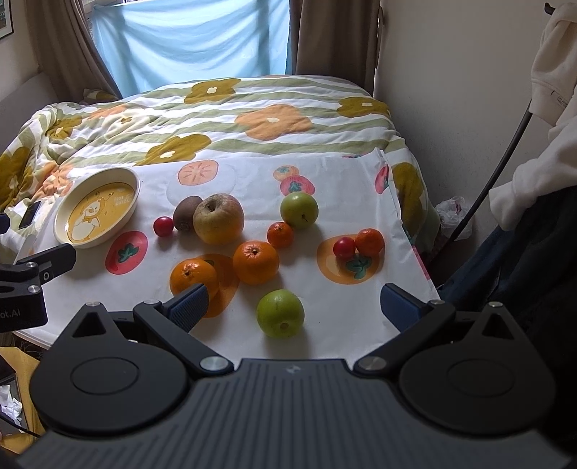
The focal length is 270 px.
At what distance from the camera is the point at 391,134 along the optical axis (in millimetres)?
881

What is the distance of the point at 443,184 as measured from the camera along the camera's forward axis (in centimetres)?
92.8

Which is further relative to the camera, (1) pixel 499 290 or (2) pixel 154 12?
(2) pixel 154 12

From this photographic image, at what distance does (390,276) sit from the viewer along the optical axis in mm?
318

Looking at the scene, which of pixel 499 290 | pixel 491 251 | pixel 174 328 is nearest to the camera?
pixel 174 328

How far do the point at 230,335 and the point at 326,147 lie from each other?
2.341ft

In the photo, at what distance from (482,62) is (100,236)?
1052mm

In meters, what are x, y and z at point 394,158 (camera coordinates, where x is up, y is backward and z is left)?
(0.200, -0.783, -0.319)

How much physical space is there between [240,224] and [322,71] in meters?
1.407

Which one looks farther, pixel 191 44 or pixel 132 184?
pixel 191 44

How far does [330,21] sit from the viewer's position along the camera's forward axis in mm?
1159

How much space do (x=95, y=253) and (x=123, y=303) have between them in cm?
12.1

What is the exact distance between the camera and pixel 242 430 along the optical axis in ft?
0.122

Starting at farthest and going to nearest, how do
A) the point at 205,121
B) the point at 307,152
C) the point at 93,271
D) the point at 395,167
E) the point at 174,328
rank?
the point at 205,121 → the point at 307,152 → the point at 395,167 → the point at 93,271 → the point at 174,328

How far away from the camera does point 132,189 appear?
1.457 ft

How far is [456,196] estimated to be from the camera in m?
0.821

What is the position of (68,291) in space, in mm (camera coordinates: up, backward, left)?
(-108, -306, 354)

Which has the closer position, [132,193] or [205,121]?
[132,193]

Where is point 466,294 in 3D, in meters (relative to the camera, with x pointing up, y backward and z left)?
(-0.113, -0.349, -0.275)

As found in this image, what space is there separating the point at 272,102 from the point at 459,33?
32.31 inches

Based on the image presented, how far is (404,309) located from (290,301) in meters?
0.185

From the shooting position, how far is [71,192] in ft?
1.337

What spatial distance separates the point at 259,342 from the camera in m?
0.288
